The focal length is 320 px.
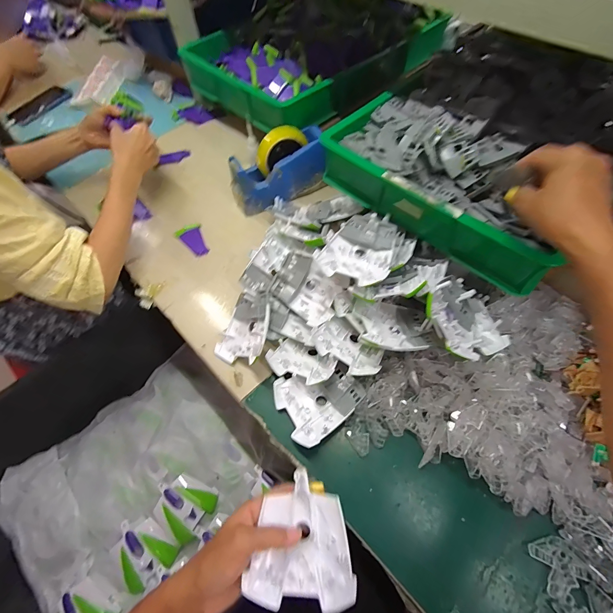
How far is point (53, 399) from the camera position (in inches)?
24.10

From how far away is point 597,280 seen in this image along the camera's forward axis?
9.68 inches

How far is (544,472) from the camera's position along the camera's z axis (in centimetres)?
36.9

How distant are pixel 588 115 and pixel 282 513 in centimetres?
67.8

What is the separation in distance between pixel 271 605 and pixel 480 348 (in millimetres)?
366

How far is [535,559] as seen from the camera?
355mm

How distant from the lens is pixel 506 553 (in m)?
0.364

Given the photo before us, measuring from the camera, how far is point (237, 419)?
2.143ft

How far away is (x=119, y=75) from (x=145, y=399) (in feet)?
2.890

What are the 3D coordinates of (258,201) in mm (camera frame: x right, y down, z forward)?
(-93, -203, 626)

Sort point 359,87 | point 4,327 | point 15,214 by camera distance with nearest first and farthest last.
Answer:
point 15,214
point 4,327
point 359,87

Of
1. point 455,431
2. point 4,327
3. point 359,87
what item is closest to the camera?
point 455,431

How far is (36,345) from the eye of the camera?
2.028 ft

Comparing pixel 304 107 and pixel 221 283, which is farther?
pixel 304 107

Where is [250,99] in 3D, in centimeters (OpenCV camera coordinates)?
(-11.3, -42.2, 66.1)

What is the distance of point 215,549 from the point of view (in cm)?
29.4

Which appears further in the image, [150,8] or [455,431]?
[150,8]

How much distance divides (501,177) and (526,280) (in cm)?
13.1

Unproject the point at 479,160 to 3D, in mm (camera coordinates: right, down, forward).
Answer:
(237, -201, 445)

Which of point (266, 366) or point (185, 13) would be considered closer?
point (266, 366)

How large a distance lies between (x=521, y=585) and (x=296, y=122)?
2.576ft

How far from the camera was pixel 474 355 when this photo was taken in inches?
15.22

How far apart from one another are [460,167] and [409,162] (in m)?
0.070
